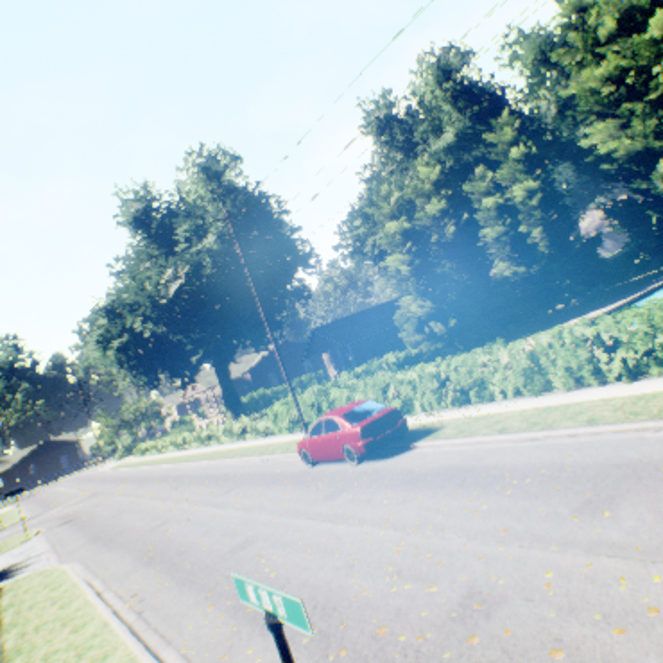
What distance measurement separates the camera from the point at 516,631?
6.60m

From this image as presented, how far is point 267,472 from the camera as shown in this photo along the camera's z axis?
23241 millimetres

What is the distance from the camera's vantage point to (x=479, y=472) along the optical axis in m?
12.6

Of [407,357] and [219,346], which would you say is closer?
[407,357]

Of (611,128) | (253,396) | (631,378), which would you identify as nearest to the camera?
(631,378)

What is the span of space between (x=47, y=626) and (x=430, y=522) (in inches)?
359

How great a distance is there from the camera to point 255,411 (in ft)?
211

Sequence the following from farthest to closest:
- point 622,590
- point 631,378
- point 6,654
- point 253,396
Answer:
point 253,396, point 631,378, point 6,654, point 622,590

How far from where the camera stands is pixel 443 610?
302 inches

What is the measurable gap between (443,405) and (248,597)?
17988 mm

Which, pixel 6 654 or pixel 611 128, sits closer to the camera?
pixel 6 654

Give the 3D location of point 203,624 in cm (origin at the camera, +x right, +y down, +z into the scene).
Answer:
(-218, 491, 1042)

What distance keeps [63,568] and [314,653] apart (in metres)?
14.6

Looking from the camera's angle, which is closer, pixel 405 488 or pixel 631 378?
pixel 405 488

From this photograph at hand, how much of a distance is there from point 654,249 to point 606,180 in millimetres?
6764

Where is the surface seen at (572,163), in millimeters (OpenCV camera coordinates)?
(29814, -20862, 68704)

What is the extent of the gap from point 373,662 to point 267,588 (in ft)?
15.4

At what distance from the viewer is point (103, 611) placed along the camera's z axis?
514 inches

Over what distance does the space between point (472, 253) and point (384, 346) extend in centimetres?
1549

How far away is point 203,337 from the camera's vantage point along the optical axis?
47362mm

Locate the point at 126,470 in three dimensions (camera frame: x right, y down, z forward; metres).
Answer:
(-18.95, 12.52, 55.00)

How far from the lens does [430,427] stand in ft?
61.7

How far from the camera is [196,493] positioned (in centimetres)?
2481
